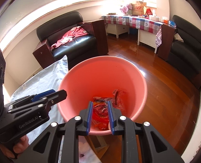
Measured in 3D, the distance from the point at (114, 103) to the point at (106, 88) is 7.3 cm.
The distance from the camera to the point at (114, 103) comes out to 29.4 cm.
The depth of the point at (56, 28) is 91.7 cm.
By my estimate, the point at (69, 101) is 22.3 cm from the camera.
